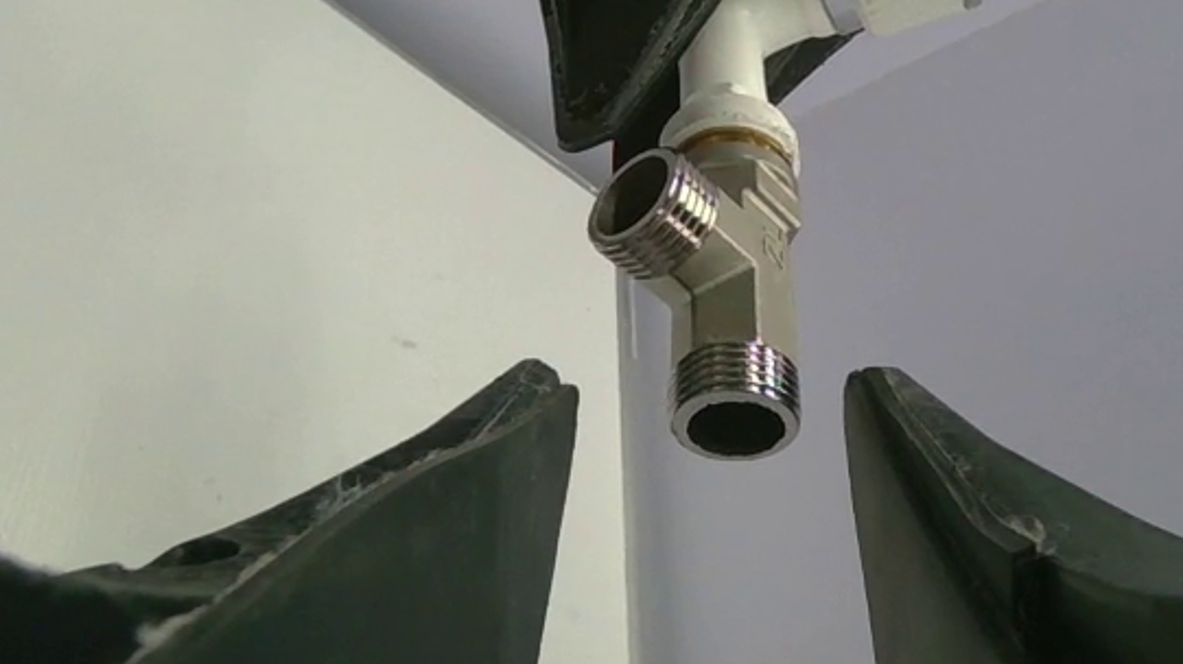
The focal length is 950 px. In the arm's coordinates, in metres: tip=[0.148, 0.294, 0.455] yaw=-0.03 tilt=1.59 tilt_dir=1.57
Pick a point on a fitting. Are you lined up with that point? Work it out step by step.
Fitting: pixel (694, 223)
Where the gripper would land if it went straight down: (707, 380)
Gap right in the image ~ -0.015 m
Gap up in the image ~ 0.019 m
Image right, in the arm's axes = (cos(yaw), sin(yaw)) = (cos(-0.03), sin(-0.03)) = (1.000, -0.030)
Image up, in the arm's axes = (-sin(yaw), cos(yaw)) = (0.030, 1.000)
Move = gap right * image right + gap up * image up = -0.015 * (1.000, -0.030) + 0.019 * (0.030, 1.000) = (-0.014, 0.019) m
Target = tip + move = (0.148, 0.294) + (-0.014, 0.019) = (0.134, 0.313) m
Length of the move = sqrt((-0.014)**2 + 0.019**2) = 0.024 m
Lined up (within 0.02 m)? 0.024 >= 0.02, so no
